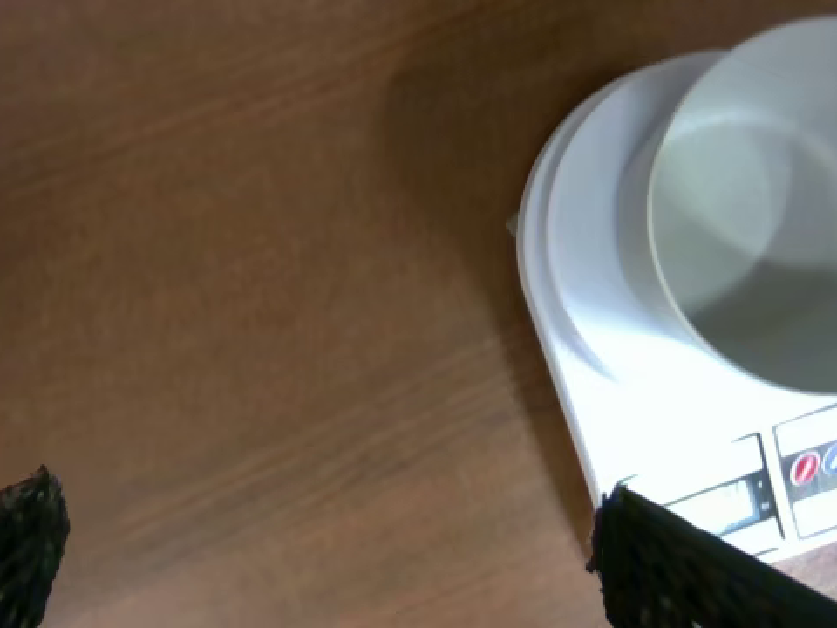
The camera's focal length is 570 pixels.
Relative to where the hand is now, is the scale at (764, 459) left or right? right
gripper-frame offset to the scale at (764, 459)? right 18.4 centimetres, down 9.1 centimetres, forward 12.1 centimetres
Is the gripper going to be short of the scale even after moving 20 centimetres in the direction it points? no
